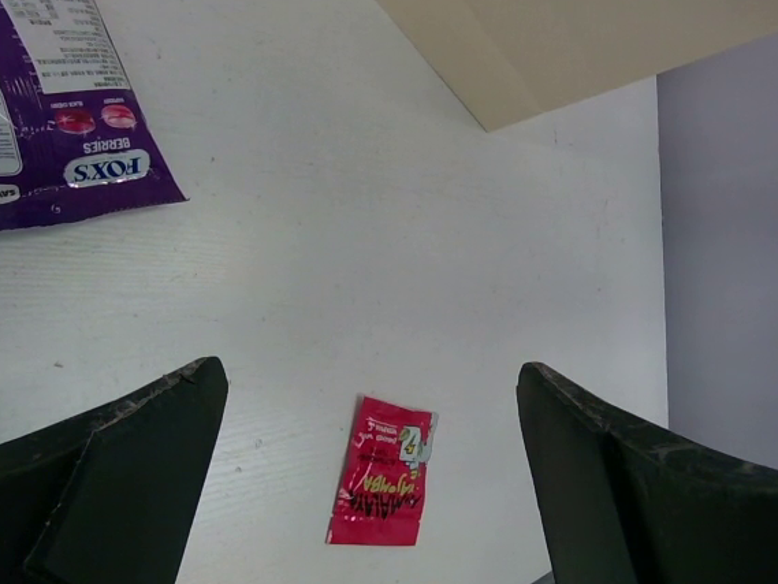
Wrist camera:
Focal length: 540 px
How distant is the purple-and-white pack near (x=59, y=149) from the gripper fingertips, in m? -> 0.201m
